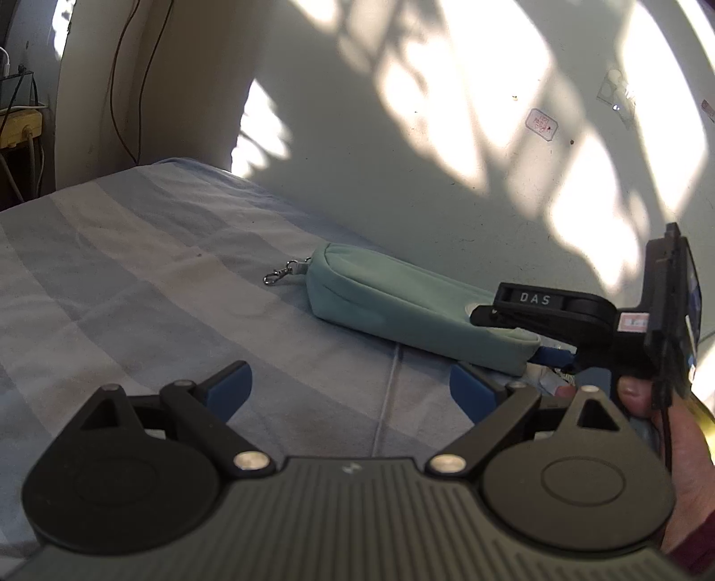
Compute the norm of the vector from the spot at pixel (413, 66) to the blue striped bedsheet at (133, 268). Answer in metres. Return JSON.

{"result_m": 0.323}

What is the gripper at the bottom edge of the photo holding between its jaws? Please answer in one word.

Nothing

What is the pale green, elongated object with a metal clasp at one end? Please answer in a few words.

A pencil case or pouch

Estimate the camera's range to the blue striped bedsheet at (133, 268). Answer in metres. Return JSON.

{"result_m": 0.211}

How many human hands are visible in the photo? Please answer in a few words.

One hand

